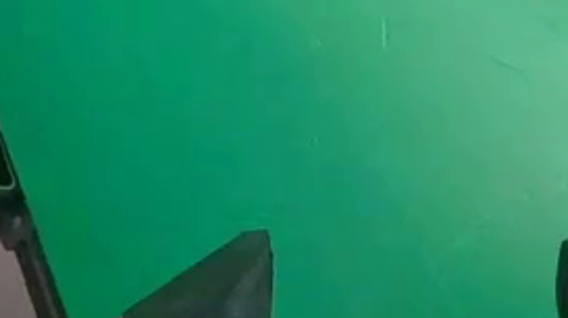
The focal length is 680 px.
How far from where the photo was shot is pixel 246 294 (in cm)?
8.7

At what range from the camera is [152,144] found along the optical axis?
339 millimetres

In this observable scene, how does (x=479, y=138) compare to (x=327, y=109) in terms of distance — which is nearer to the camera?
(x=479, y=138)

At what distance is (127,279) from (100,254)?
20mm

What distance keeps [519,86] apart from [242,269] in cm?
21.1

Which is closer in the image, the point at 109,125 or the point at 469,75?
the point at 469,75

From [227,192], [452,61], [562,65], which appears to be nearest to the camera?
[562,65]

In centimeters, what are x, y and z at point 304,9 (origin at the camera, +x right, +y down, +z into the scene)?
(1.1, -7.1, 31.8)

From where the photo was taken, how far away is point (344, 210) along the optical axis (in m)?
0.291

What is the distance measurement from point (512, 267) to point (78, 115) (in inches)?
9.08

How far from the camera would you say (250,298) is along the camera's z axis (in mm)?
89

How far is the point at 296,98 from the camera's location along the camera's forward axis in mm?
311

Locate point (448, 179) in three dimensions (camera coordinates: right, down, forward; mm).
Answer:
(68, 9, 274)

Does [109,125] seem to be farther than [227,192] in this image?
Yes

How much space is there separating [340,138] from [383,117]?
0.071ft

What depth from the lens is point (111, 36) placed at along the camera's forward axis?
1.191 ft

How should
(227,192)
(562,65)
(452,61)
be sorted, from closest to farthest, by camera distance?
(562,65) → (452,61) → (227,192)

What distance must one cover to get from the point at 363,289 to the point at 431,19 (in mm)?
120

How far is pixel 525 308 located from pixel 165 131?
18.6 cm

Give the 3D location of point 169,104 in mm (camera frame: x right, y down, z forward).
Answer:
(-55, -27, 339)

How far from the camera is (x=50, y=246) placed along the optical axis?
1.157 ft

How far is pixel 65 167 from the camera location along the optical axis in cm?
35.9

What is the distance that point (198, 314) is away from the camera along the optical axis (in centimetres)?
7.6
